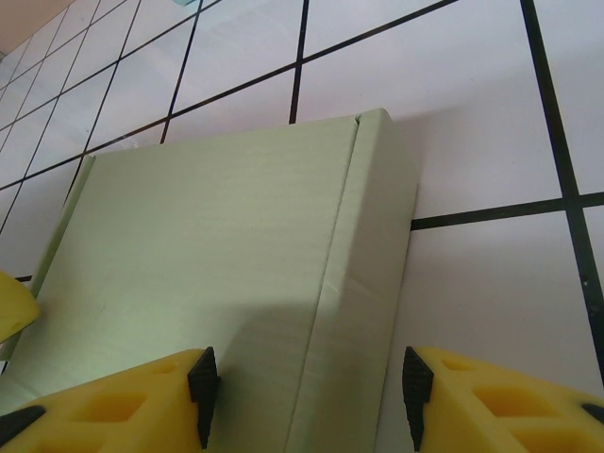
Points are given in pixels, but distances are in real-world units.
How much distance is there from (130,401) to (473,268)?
3.75 inches

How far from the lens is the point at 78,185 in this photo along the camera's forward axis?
0.601 ft

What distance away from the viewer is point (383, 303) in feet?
0.366

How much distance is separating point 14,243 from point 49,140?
0.107 m

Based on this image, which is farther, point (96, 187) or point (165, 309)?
point (96, 187)

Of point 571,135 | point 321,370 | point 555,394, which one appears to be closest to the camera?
point 555,394

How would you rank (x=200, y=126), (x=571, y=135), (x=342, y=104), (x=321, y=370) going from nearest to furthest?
(x=321, y=370) → (x=571, y=135) → (x=342, y=104) → (x=200, y=126)

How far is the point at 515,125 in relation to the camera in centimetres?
12.0

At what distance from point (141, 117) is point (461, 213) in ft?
0.761

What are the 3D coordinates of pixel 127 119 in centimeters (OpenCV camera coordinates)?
(-12.8, -8.2, 27.3)

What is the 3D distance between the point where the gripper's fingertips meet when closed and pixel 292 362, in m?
0.006

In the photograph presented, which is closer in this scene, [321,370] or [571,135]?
[321,370]

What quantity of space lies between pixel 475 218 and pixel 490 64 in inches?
2.38

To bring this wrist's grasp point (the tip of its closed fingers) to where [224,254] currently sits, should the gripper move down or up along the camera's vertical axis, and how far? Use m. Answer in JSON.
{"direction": "up", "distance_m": 0.027}

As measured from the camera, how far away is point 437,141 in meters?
0.133

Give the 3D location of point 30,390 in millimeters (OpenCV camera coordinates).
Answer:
(-105, 62, 143)

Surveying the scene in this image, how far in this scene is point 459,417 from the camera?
63 millimetres

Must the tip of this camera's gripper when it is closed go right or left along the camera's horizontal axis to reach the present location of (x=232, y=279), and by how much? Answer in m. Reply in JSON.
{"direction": "left", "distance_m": 0.022}

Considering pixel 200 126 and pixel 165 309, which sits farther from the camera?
pixel 200 126

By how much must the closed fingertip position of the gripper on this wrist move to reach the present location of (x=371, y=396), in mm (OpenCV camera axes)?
(18, 13, 12)

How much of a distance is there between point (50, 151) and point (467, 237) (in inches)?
14.17

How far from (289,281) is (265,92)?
13.2 cm

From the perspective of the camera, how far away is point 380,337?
11.0 cm

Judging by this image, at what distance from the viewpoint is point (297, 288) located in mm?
97

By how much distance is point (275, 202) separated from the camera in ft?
0.368

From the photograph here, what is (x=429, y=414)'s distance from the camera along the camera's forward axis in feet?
0.251

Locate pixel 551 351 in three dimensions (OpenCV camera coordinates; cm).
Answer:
(6.3, 3.1, 9.3)
